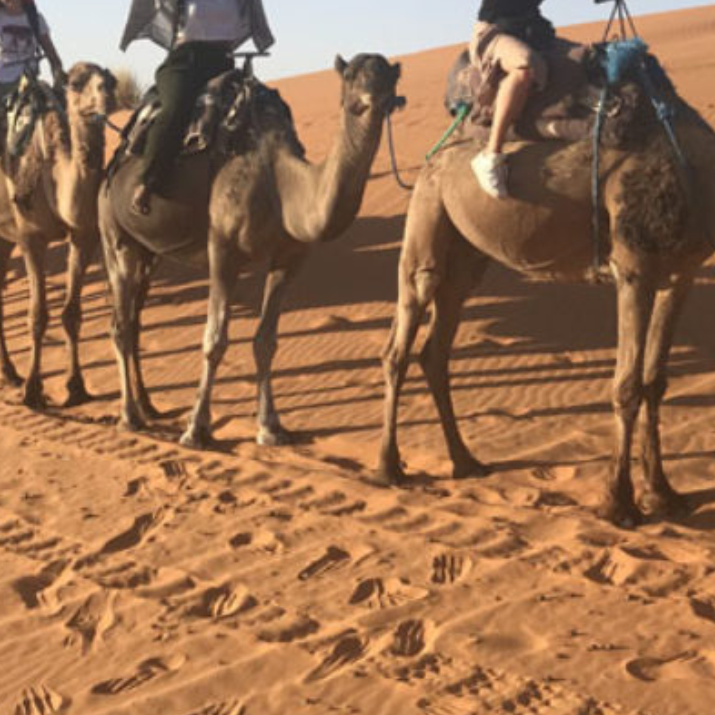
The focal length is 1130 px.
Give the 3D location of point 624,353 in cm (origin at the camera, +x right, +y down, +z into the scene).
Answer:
(164, -2, 683)

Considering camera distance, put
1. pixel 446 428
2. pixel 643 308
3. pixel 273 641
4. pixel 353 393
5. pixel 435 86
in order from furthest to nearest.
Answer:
1. pixel 435 86
2. pixel 353 393
3. pixel 446 428
4. pixel 643 308
5. pixel 273 641

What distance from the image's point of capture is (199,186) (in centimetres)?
932

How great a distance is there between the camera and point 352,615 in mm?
5659

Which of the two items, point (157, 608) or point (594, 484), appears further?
point (594, 484)

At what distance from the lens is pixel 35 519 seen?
7455 mm

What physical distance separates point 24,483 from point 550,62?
4703mm

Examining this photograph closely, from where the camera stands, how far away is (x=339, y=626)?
5.52m

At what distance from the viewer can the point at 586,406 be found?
9229 millimetres

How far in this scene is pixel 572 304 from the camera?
1172 centimetres

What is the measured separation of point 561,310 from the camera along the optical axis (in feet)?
38.2

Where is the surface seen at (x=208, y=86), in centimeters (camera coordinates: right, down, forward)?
(-124, -226, 931)

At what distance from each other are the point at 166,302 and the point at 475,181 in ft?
25.7

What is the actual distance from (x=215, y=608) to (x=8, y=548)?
1.78 metres

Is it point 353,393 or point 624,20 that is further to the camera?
point 353,393

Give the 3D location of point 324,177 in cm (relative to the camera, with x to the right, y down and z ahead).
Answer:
(-24, -134, 832)

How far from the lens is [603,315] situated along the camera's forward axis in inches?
445

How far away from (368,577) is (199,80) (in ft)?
16.5

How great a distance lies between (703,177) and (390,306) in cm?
604

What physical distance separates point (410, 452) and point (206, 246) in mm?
2581

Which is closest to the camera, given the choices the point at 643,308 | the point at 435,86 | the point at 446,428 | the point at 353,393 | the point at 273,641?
the point at 273,641

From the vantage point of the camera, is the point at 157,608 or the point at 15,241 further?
the point at 15,241

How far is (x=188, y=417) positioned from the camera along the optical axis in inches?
390
